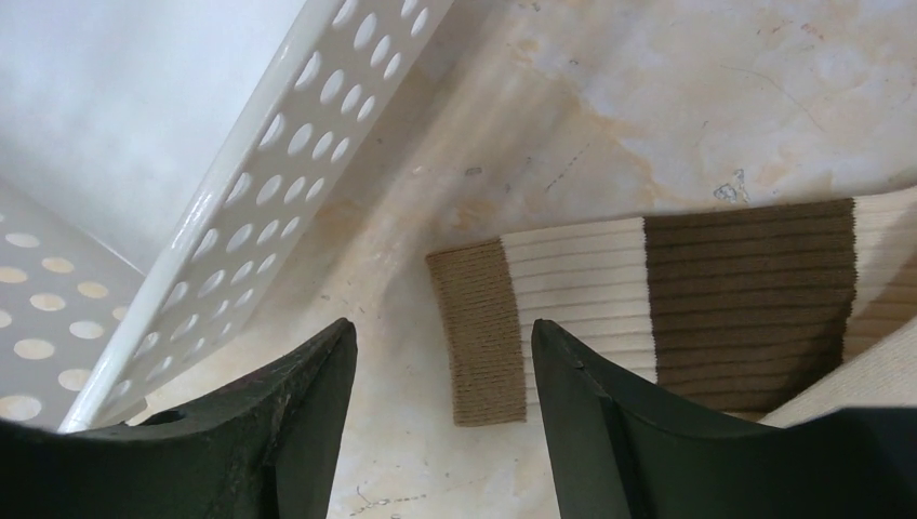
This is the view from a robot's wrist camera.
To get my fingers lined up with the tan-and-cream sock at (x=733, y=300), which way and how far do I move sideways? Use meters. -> right 0.099
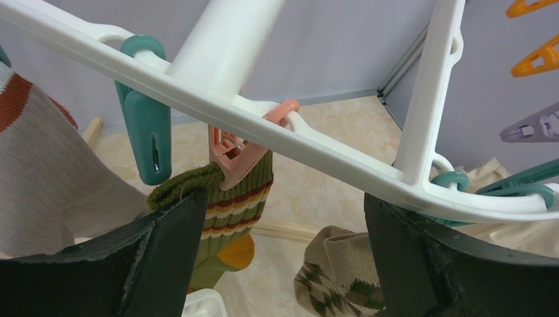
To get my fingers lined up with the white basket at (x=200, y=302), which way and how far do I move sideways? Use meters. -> left 0.098
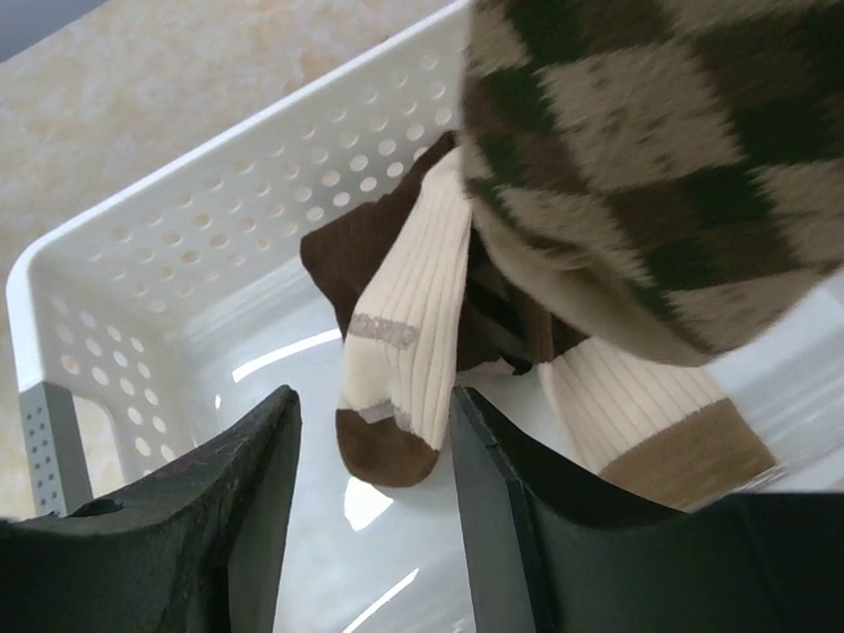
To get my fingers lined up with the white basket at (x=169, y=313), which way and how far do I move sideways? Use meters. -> left 0.104
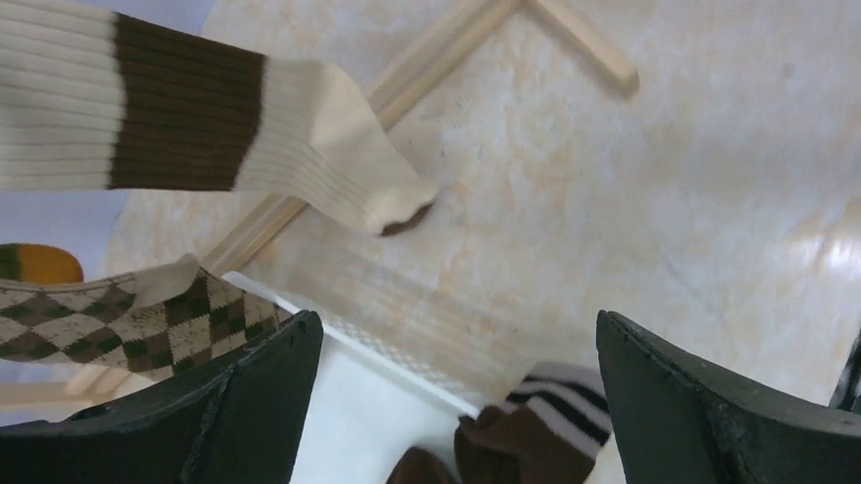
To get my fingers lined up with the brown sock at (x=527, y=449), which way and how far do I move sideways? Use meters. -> right 0.035
